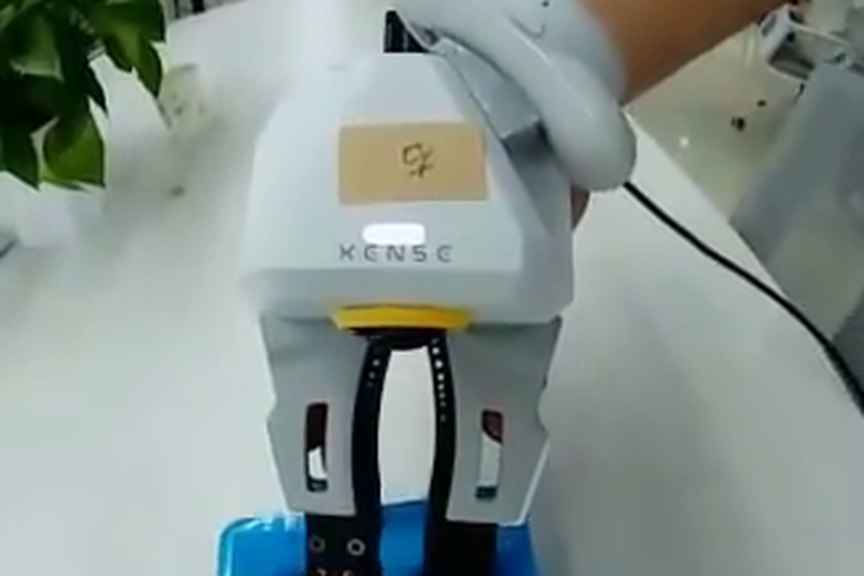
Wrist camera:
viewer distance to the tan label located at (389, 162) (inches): 4
